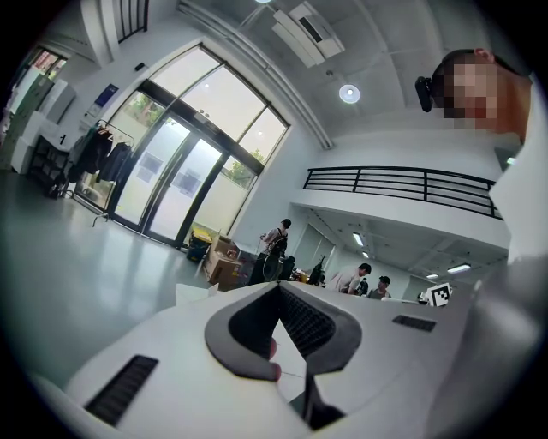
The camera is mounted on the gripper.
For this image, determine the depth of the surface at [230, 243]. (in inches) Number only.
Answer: 102.5
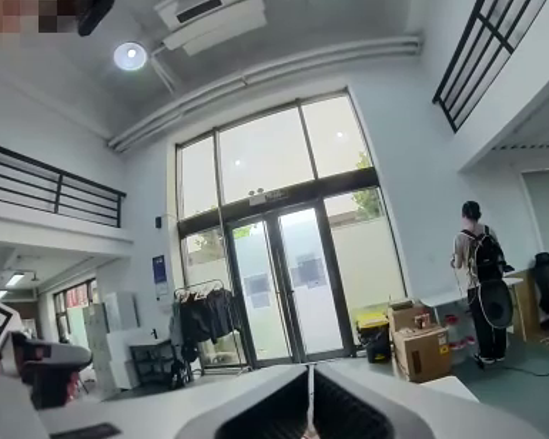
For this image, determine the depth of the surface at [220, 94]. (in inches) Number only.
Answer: 146.5
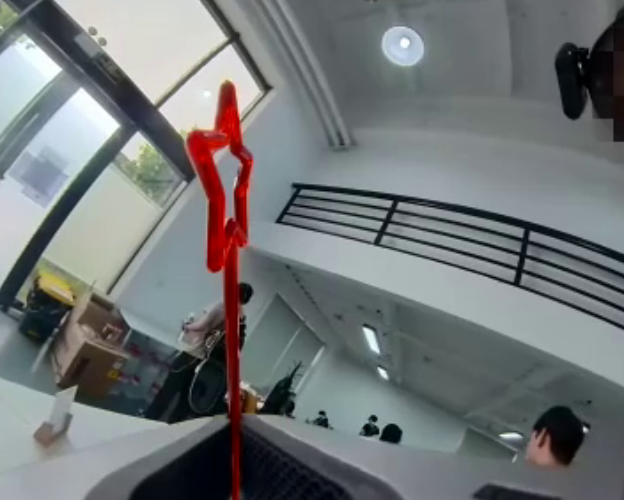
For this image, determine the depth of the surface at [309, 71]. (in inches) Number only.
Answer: 140.7
